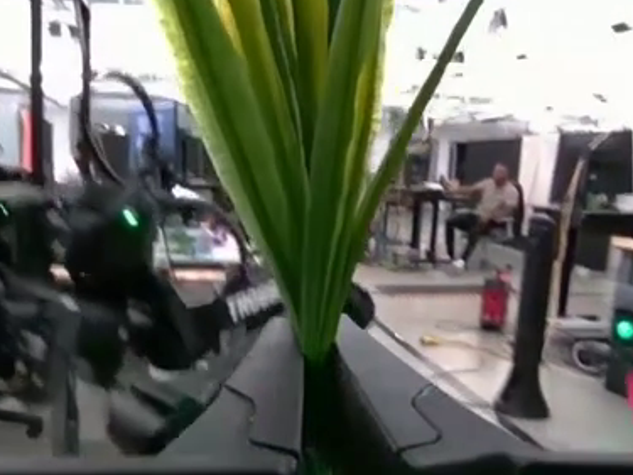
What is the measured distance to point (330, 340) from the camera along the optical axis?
0.299ft

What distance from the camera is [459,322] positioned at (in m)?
4.559

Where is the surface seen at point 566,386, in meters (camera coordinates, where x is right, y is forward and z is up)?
(1.455, 3.390, -0.878)

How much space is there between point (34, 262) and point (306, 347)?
0.277 m

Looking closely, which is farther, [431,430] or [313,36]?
[313,36]

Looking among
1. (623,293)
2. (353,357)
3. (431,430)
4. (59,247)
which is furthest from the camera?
(623,293)

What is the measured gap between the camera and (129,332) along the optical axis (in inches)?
15.02

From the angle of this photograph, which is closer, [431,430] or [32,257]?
[431,430]

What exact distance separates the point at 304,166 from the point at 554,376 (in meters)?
3.828

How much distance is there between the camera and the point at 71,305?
27.4 centimetres

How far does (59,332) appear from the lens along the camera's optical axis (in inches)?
10.44

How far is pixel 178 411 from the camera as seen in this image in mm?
402

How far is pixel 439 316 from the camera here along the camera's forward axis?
4693 mm

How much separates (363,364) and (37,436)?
2.527m

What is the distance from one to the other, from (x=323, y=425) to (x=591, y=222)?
4179 mm

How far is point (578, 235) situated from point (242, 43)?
13.879 ft

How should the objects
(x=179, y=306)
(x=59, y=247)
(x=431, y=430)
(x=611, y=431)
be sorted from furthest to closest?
(x=611, y=431), (x=179, y=306), (x=59, y=247), (x=431, y=430)

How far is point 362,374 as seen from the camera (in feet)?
0.256

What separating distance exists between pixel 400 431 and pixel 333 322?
0.036 m

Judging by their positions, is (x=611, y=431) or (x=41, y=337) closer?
(x=41, y=337)

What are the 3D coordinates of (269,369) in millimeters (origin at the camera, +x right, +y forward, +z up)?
(-7, 79, -19)

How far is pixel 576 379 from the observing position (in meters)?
3.499

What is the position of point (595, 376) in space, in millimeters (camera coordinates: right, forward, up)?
(1705, 3582, -860)
